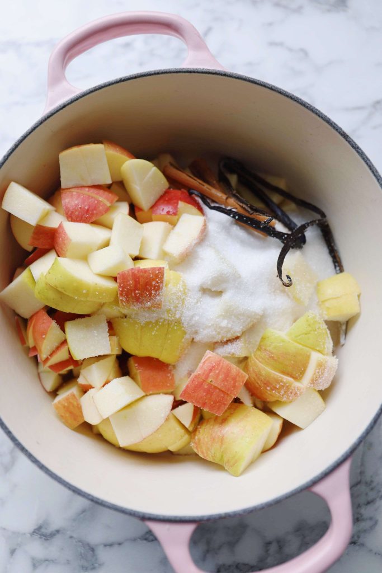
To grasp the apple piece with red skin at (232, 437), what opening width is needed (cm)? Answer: 5.0
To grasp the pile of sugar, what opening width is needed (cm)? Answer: 9.7
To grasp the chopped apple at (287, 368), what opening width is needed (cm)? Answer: 5.6
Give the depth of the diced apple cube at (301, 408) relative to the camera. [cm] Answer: 51.1
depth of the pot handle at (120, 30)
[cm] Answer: 49.0
